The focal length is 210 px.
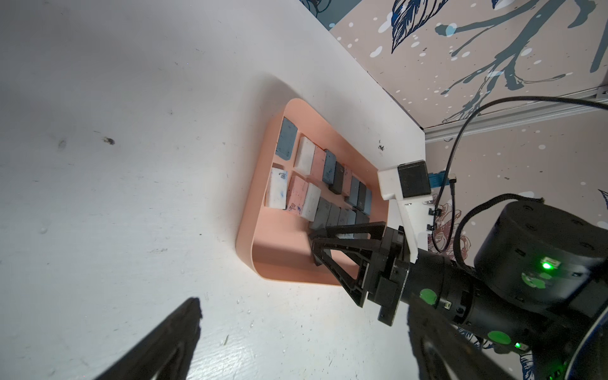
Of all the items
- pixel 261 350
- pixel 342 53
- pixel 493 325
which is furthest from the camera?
pixel 342 53

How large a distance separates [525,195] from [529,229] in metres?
0.615

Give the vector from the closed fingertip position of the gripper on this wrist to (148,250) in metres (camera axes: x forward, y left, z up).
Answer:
(0.075, 0.123, 0.002)

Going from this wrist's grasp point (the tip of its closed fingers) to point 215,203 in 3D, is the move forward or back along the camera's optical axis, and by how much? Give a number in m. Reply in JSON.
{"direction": "forward", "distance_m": 0.115}

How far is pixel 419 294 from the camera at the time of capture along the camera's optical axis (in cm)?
21.0

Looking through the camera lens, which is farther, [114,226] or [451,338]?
[114,226]

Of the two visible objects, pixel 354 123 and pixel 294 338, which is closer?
pixel 294 338

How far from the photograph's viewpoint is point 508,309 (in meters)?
0.183

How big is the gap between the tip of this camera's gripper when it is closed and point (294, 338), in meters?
0.219

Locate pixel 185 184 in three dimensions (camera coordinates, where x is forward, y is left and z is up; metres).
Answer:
(0.192, 0.105, 0.001)

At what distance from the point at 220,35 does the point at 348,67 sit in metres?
0.259

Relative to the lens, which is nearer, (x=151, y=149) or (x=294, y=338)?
(x=151, y=149)

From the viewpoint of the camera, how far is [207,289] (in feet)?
0.655

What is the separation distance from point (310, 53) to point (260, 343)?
0.371 metres

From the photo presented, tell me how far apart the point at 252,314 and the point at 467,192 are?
2.440 ft

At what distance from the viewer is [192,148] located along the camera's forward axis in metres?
0.198

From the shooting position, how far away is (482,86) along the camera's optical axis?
0.546 metres

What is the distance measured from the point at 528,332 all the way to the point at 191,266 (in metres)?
0.292

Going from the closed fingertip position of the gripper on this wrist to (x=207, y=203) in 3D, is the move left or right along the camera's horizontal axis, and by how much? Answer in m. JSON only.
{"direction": "left", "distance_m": 0.091}

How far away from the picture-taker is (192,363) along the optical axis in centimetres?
18.7

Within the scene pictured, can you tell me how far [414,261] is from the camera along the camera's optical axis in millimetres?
217

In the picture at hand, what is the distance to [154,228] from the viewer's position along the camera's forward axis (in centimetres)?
17.3

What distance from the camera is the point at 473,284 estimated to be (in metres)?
0.198

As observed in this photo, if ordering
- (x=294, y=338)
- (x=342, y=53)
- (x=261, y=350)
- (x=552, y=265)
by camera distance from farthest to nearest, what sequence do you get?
(x=342, y=53)
(x=294, y=338)
(x=261, y=350)
(x=552, y=265)

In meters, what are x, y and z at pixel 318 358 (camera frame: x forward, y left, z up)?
(0.297, -0.021, -0.226)

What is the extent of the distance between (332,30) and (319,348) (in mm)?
499

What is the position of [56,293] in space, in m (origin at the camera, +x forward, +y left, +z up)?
(0.135, 0.156, -0.064)
